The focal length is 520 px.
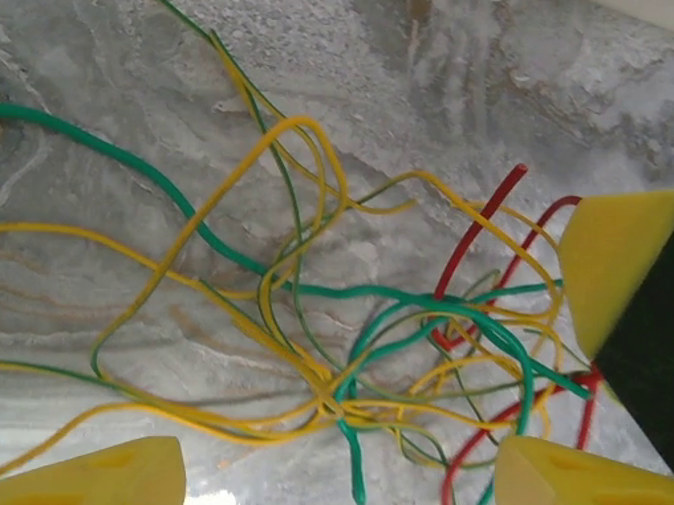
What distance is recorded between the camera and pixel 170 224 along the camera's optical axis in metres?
0.146

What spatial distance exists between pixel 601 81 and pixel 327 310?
198 mm

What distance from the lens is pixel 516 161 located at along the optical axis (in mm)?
230

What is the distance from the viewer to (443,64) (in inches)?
8.10

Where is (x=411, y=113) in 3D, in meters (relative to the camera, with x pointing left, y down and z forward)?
(-0.028, -0.052, 0.196)

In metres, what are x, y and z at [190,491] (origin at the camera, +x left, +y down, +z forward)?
(0.043, 0.069, 0.148)

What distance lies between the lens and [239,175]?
0.518 ft

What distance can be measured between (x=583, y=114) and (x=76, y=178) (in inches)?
9.11

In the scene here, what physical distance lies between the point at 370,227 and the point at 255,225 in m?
0.045

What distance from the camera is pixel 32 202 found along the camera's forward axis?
0.127m

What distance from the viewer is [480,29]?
0.218m

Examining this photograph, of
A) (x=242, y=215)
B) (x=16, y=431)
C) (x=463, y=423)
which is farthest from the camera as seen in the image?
(x=463, y=423)

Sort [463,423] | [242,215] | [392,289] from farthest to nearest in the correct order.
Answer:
[463,423], [392,289], [242,215]

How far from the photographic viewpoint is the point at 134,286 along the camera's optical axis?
0.141 metres

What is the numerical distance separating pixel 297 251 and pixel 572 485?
0.113m

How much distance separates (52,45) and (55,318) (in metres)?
0.069

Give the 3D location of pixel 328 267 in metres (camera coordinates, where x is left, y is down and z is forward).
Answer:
(0.003, 0.005, 0.175)

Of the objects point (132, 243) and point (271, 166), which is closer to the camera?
point (132, 243)

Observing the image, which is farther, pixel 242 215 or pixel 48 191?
pixel 242 215

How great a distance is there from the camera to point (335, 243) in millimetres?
177

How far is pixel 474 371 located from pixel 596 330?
0.121 metres

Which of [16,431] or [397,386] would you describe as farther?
[397,386]

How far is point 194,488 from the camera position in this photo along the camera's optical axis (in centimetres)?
14.9
